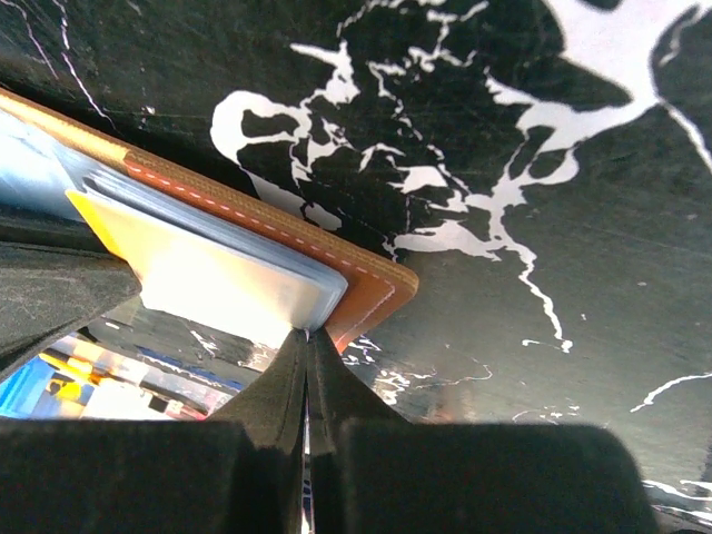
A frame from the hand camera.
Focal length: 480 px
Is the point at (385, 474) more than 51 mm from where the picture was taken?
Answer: No.
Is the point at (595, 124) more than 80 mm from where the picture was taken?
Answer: No.
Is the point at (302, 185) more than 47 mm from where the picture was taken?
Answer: Yes.
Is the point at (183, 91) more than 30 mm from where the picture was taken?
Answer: Yes.
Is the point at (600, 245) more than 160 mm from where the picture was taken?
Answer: No.
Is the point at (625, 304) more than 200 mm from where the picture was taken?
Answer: No.
